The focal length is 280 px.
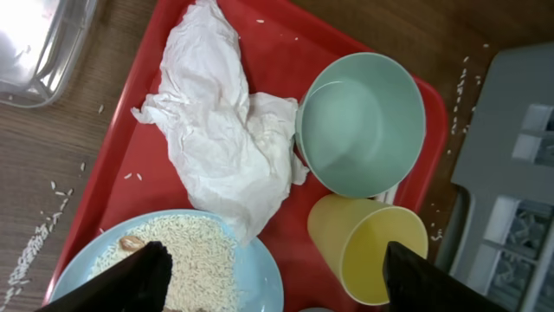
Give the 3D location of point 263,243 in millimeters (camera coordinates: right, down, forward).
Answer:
(-13, 83, 271)

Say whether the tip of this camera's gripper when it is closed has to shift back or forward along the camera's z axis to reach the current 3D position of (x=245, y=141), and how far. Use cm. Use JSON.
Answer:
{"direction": "forward", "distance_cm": 13.0}

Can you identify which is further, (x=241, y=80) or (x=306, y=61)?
(x=306, y=61)

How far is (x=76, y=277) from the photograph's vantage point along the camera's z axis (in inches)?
8.55

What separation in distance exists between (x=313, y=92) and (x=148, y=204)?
0.171m

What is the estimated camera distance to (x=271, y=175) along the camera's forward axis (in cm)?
23.4

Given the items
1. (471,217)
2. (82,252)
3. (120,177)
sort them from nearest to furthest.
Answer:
(82,252), (120,177), (471,217)

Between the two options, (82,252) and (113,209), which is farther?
(113,209)

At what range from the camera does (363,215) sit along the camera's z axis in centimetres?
20.0

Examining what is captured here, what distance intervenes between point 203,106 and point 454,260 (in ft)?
0.992

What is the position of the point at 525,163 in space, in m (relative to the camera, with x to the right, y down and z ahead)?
(0.233, 0.006, 0.260)

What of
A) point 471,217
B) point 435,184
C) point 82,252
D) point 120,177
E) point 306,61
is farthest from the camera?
point 435,184

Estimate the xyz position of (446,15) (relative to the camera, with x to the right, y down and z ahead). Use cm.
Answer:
(18.2, -15.3, 30.0)

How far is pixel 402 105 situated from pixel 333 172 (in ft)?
0.289

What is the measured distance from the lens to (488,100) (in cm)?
31.2

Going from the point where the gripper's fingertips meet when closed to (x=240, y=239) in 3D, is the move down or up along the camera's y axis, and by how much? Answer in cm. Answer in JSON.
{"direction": "down", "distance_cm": 3.4}

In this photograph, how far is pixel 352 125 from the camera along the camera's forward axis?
0.280 meters

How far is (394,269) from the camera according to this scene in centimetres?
8.7

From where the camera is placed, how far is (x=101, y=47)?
216mm

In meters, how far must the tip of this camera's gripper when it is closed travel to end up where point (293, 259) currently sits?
0.199

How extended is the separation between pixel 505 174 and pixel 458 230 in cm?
8.2

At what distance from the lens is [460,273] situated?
289 mm

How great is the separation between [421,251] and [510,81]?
0.219m

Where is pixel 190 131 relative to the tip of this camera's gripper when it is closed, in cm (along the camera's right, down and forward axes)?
(-6.7, -5.4, 12.5)

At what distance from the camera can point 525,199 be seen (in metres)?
0.255

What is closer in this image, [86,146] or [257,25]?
[86,146]

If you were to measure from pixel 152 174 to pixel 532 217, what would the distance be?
0.339 meters
